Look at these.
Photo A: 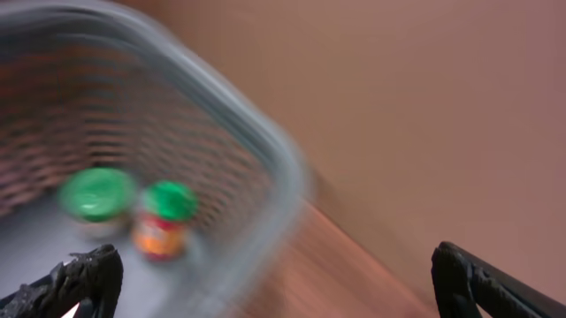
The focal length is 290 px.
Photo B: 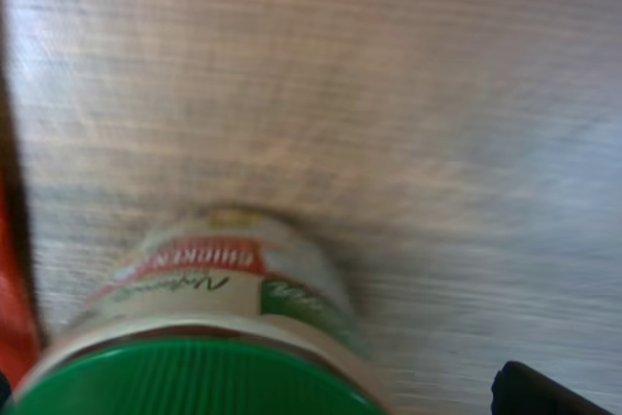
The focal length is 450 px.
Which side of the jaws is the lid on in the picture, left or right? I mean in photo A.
Left
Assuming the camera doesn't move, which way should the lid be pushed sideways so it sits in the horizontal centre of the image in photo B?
Right
